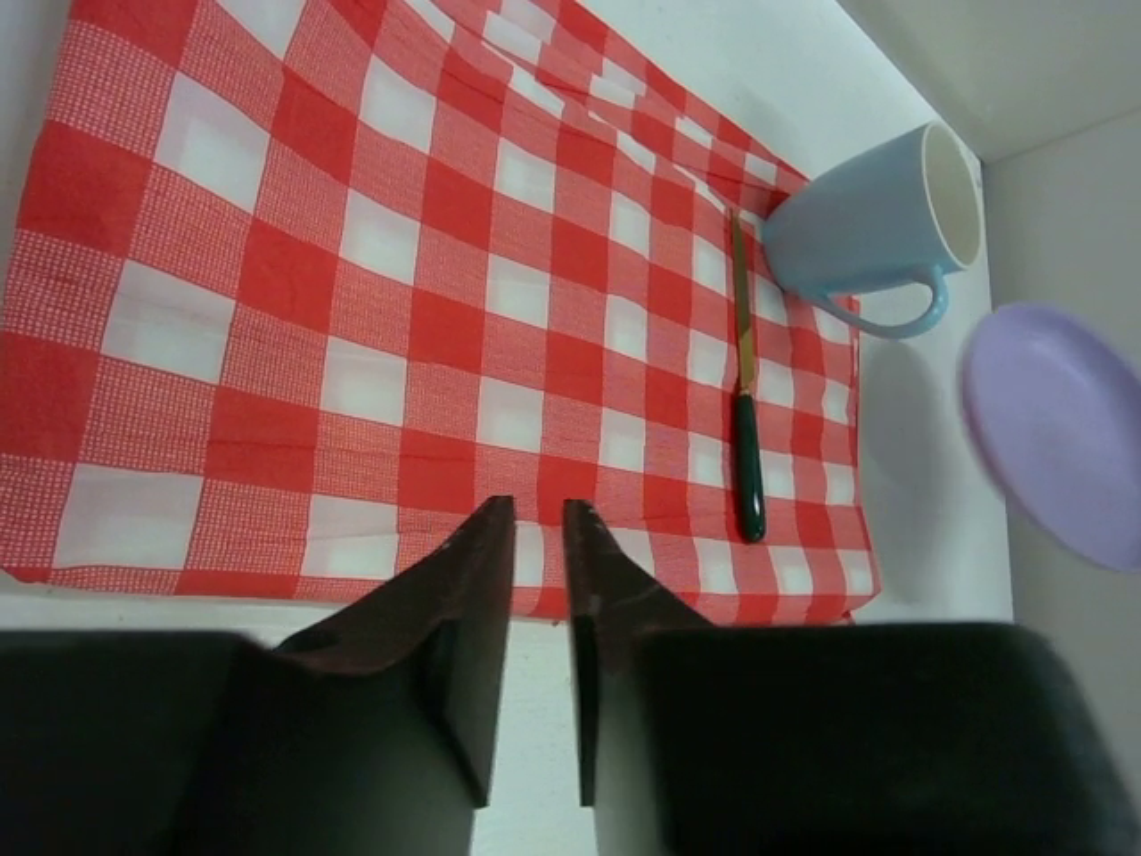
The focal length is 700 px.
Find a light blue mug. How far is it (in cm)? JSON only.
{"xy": [888, 218], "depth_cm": 37.0}
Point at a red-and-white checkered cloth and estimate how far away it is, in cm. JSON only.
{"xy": [369, 266], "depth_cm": 24.9}
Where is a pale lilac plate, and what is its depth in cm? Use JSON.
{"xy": [1052, 400], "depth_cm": 47.3}
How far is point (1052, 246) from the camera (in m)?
0.73
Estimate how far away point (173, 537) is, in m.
0.19
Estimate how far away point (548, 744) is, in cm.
28.8
